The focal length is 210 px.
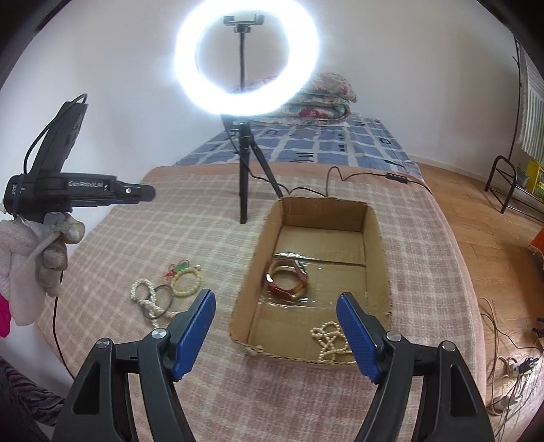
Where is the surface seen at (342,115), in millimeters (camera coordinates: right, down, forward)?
(384, -675, 984)

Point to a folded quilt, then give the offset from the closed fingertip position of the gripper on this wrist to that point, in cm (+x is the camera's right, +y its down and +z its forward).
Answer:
(316, 99), offset (23.3, -78.2, 81.2)

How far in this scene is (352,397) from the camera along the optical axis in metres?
0.180

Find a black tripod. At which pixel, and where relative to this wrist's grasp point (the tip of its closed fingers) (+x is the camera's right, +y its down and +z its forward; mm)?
[243, 184], offset (-61, -143, 282)

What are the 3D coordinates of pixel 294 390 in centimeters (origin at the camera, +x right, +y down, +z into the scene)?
(2.5, 18.1, 19.8)

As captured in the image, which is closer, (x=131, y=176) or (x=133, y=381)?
(x=133, y=381)

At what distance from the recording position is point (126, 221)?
48.7cm

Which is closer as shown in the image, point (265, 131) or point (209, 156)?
point (209, 156)

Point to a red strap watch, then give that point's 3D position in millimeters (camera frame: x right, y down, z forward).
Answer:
(286, 279), at (20, 65, 311)

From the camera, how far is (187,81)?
29.0 centimetres

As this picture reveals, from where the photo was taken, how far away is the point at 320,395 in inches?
7.43

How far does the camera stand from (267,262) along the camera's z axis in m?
0.322

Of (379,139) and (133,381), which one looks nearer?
(133,381)

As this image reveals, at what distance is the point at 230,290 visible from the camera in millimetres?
313

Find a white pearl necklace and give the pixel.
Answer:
[327, 338]

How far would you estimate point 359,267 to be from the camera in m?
0.312

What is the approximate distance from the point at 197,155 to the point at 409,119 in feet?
5.050

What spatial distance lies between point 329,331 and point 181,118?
1008 millimetres

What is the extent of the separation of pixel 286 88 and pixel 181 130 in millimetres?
752

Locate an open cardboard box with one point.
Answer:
(376, 235)

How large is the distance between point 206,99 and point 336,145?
2.078ft

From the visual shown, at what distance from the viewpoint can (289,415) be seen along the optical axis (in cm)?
17.3
